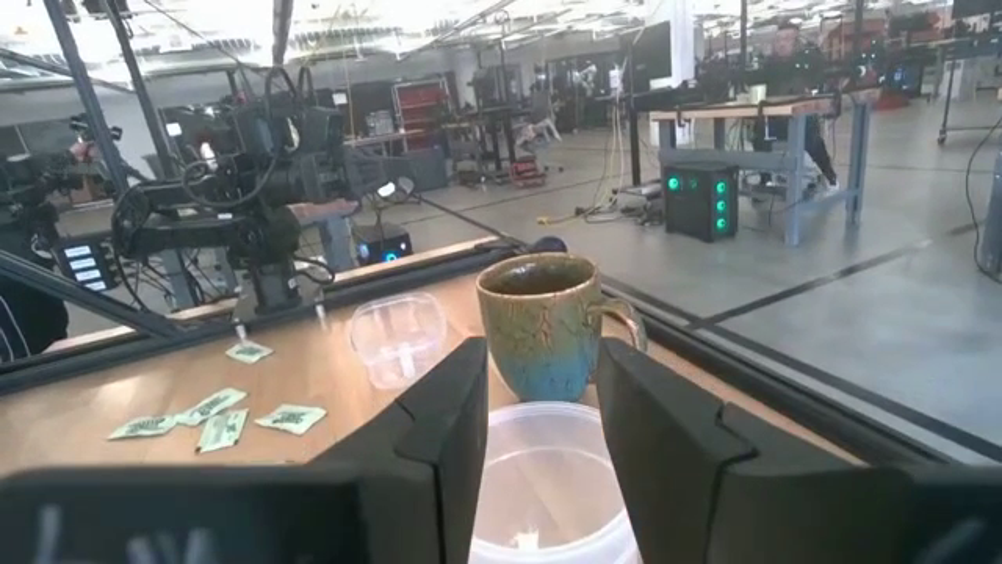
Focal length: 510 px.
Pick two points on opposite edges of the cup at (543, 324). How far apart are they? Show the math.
Real size ≈ 10.5 cm
Edge pixels: (495, 361), (598, 284)
Size in the image = √((598 − 495)² + (361 − 284)²) = 129 px
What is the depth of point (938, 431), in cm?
152.9
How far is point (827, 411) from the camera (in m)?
0.347
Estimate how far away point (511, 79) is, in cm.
491.0
